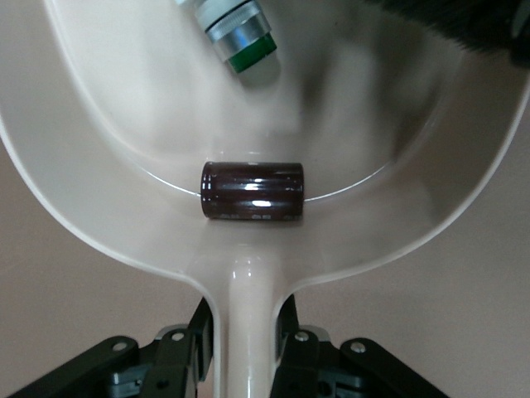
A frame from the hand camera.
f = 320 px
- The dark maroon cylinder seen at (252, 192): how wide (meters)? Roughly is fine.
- ~0.03m
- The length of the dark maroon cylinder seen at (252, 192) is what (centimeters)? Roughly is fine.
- ~5cm
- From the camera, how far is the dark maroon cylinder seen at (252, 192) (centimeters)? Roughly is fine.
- ~17cm
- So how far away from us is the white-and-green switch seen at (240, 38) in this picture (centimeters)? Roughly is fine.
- ~15cm
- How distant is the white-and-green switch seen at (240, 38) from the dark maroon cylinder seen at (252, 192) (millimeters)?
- ~75mm
